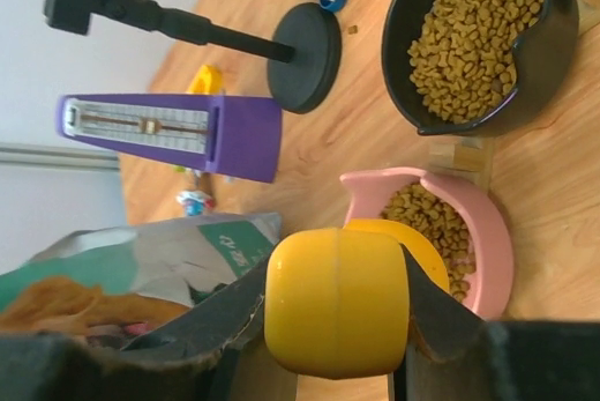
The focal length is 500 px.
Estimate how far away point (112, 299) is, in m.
0.310
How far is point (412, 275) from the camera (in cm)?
10.9
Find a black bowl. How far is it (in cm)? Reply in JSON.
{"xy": [544, 46], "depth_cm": 25.6}
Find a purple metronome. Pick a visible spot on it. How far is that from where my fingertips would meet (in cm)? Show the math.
Where the fingertips would meet: at (344, 249), depth ~ 14.9 cm
Purple metronome: at (204, 133), depth ~ 50.2 cm
Ahead = object depth - fingertip depth = 50.2 - 14.9 = 35.3 cm
Right of the fingertips ~ -15.6 cm
Down from the fingertips ~ -7.4 cm
Distance = sqrt(ahead**2 + right**2 + down**2) = sqrt(35.3**2 + (-15.6)**2 + (-7.4)**2) = 39.3 cm
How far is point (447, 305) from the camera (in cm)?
9.2
